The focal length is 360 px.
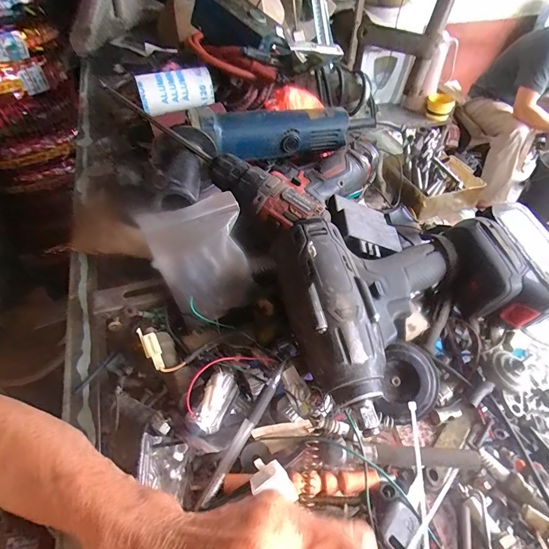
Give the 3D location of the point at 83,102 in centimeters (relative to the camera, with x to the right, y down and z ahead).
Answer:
(-46.2, -41.7, 86.1)

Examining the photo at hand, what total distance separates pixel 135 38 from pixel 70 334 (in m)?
0.996

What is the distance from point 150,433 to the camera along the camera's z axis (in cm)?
27.3

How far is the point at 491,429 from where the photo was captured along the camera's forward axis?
0.971 ft

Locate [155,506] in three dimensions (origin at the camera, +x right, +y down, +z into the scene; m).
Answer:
(-0.071, 0.137, 0.210)

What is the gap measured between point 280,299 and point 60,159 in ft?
3.982

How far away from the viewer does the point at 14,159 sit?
1.205 m

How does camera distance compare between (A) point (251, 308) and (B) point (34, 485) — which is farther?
(A) point (251, 308)

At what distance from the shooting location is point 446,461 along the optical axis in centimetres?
26.4

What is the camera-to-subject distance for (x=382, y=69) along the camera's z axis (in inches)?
74.00

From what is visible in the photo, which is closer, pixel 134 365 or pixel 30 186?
pixel 134 365

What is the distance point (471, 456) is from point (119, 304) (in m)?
0.332

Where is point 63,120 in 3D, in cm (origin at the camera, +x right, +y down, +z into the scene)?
(-62.9, -45.9, 106.0)

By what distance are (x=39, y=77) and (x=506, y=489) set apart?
1434 millimetres

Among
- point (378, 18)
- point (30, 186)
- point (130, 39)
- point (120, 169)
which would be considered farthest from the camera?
point (378, 18)

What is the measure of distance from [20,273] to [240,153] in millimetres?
1242

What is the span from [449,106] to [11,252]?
2.062 m

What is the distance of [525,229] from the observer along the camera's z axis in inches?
13.54

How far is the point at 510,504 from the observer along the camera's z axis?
0.845 feet

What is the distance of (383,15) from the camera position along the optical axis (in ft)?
5.914

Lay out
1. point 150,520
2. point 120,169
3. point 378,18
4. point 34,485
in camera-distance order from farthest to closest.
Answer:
1. point 378,18
2. point 120,169
3. point 34,485
4. point 150,520

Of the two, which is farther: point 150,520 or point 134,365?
point 134,365

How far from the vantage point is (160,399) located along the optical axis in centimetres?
31.3
